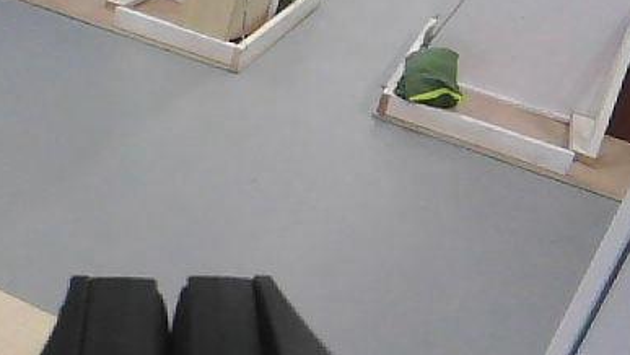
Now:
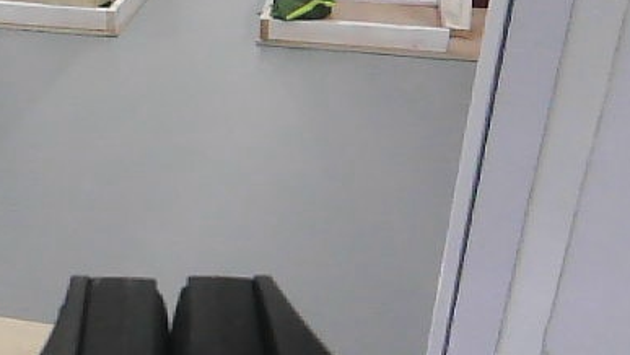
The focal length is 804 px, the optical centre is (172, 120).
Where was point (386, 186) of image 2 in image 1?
[468, 299]
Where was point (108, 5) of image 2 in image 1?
[237, 41]
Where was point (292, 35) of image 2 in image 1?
[410, 116]
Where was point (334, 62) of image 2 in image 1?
[446, 155]
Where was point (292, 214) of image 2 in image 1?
[365, 300]
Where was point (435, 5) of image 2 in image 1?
[566, 122]
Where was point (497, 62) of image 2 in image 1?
[608, 284]
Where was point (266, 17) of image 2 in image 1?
[389, 92]
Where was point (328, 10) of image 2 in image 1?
[453, 102]
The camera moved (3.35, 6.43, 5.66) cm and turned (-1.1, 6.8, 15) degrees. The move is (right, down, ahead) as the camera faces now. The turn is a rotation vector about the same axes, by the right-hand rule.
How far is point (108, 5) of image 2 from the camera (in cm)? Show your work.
Match in image 1: (237, 41)
Lens distortion: small
Corrected for the turn = (237, 41) rotated by (1.1, -6.8, -15) degrees = (118, 24)
Parallax in y = 24 − 5 = 19 px
Pixels from centre = 24 − 120 = -96 px
Depth = (focal length × move down − pixels from centre × move ahead) / parallax = (804 × 6.43 − (-96) × 5.66) / 19 = (5169.72 − (-543.36)) / 19 = 5713.08 / 19 = 300.7 cm
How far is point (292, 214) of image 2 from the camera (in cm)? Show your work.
Match in image 1: (365, 300)
Lens distortion: small
Corrected for the turn = (365, 300) rotated by (1.1, -6.8, -15) degrees = (304, 238)
Parallax in y = 238 − 214 = 24 px
Pixels from centre = 238 − 120 = 118 px
Depth = (focal length × move down − pixels from centre × move ahead) / parallax = (804 × 6.43 − 118 × 5.66) / 24 = (5169.72 − 667.88) / 24 = 4501.84 / 24 = 187.6 cm
